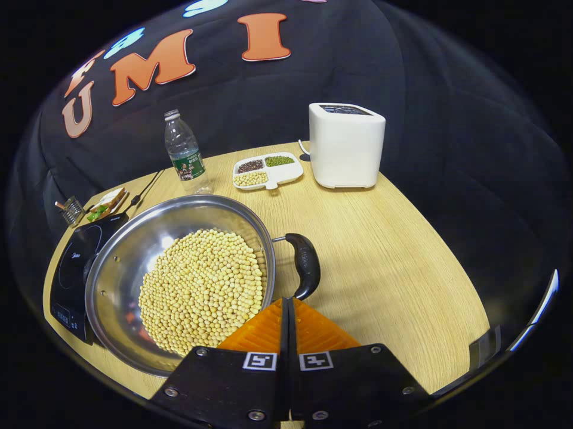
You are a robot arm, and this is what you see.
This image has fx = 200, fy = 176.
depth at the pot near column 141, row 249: 23.8 cm
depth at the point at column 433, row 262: 20.1 cm
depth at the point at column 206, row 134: 58.1 cm
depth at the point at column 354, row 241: 25.5 cm
